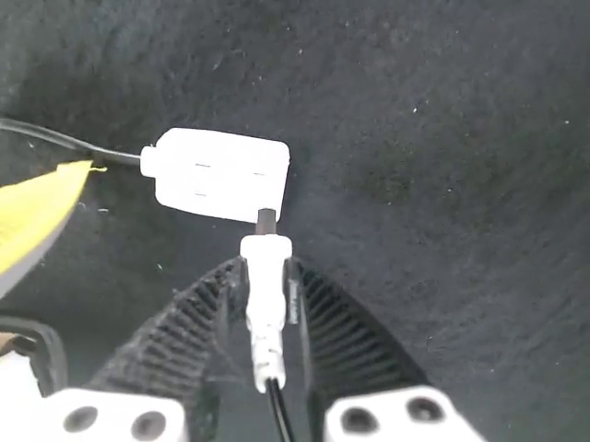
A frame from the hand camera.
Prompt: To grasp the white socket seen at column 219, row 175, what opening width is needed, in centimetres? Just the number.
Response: 3

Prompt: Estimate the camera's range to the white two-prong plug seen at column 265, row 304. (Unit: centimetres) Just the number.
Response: 12

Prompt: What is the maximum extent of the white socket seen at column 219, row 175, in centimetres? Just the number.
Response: 6

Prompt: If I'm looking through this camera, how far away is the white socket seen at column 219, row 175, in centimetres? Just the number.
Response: 16

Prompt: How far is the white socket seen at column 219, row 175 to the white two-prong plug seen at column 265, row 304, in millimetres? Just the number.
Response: 57

